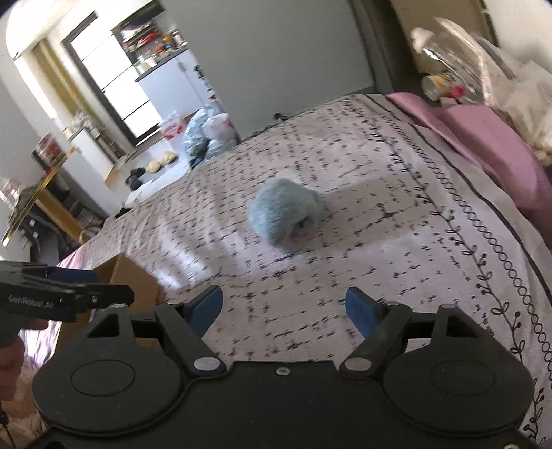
Prompt: Looking at this photo, is the surface at x=266, y=291 or the surface at x=382, y=28 farther from where the picture was taken?
A: the surface at x=266, y=291
B: the surface at x=382, y=28
Response: B

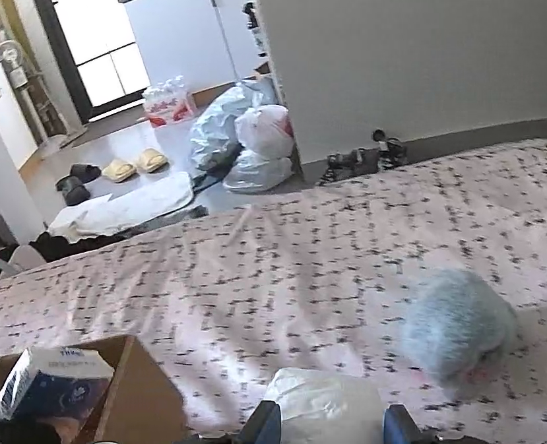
Prompt: Looking at this photo, is the surface at x=327, y=225 or the surface at x=350, y=158 farther from where the picture was taken?
A: the surface at x=327, y=225
B: the surface at x=350, y=158
Response: B

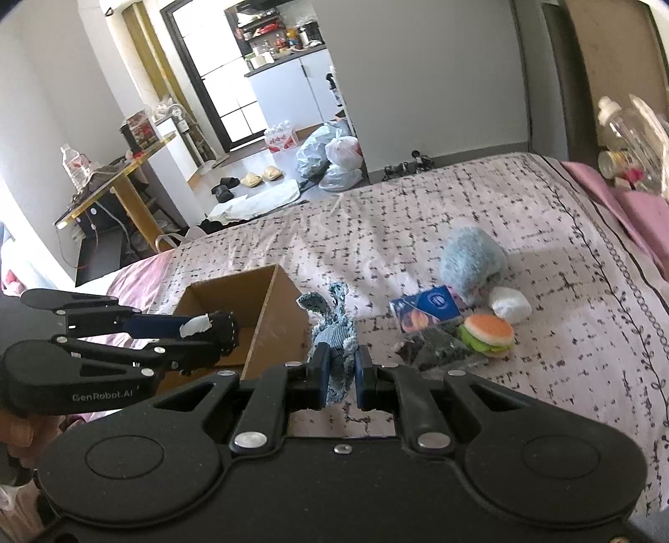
Prompt: Looking at this photo, is the surface at x=437, y=396 or the surface at x=213, y=338 farther from where the picture was taken?
A: the surface at x=213, y=338
B: the surface at x=437, y=396
Response: A

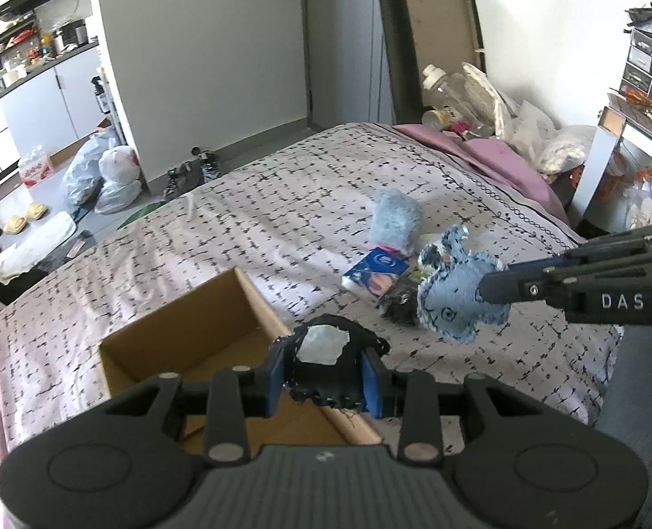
Prompt: Looking at this photo, is the surface at x=194, y=154 or the surface at x=422, y=147 farther from where the picture was taken?
A: the surface at x=194, y=154
B: the surface at x=422, y=147
Response: A

